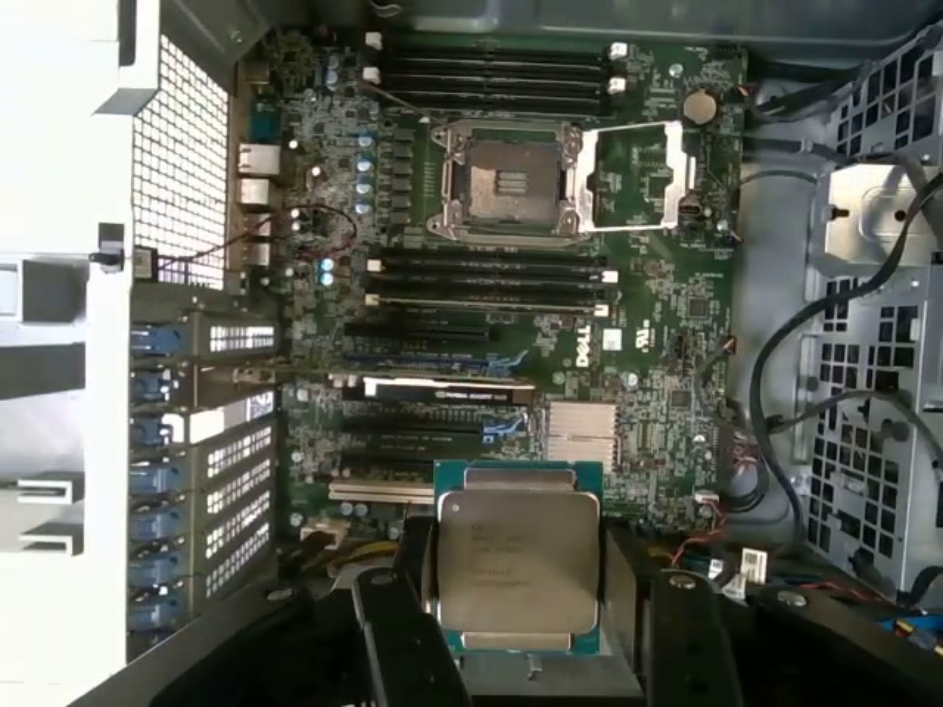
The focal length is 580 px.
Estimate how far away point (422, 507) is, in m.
0.371
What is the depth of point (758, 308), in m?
0.384
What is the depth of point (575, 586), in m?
0.155
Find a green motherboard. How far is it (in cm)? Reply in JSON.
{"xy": [522, 302], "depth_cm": 36.6}
